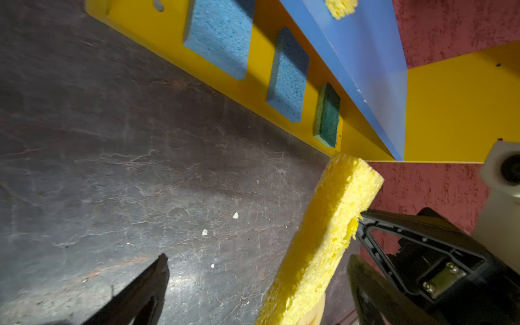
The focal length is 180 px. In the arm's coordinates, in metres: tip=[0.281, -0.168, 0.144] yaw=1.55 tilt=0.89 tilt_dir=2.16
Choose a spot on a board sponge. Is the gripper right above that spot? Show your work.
Board sponge: at (288, 81)
Going straight down, the gripper lands at: (162, 215)
Gap right in the image ≈ 0.175 m
Gap up in the image ≈ 0.169 m
Image right, in the arm's axes = (cos(yaw), sin(yaw)) = (cos(1.55), sin(1.55)) = (0.021, 1.000)
Image up, in the arm's axes = (-sin(yaw), cos(yaw)) = (-1.000, 0.021)
Move = gap right × image right + gap up × image up = 0.175 × (0.021, 1.000) + 0.169 × (-1.000, 0.021) = (-0.165, 0.179) m
Target = tip + move = (0.281, -0.168) + (-0.165, 0.179) = (0.116, 0.011) m
Distance to move = √((-0.165)² + 0.179²) = 0.243 m
Lined up (within 0.02 m)? 0.243 ≥ 0.02, so no
